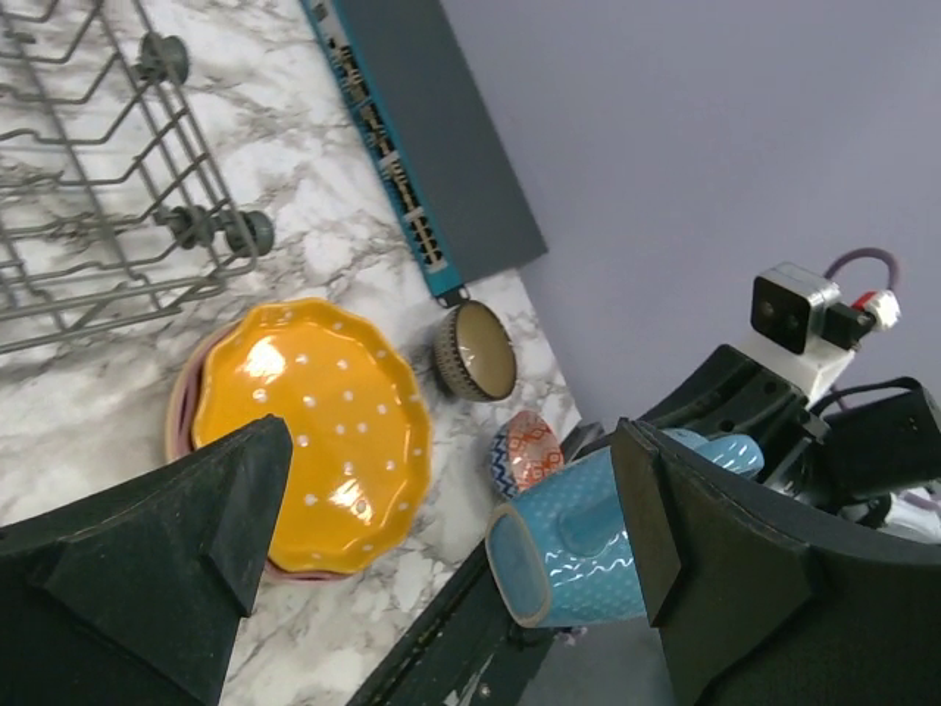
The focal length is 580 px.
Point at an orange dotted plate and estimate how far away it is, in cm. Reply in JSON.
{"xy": [302, 361], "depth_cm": 42.3}
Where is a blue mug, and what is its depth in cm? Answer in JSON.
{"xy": [560, 555], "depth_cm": 22.7}
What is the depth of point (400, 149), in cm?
64.4
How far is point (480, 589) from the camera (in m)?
0.580
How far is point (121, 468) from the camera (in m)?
0.346
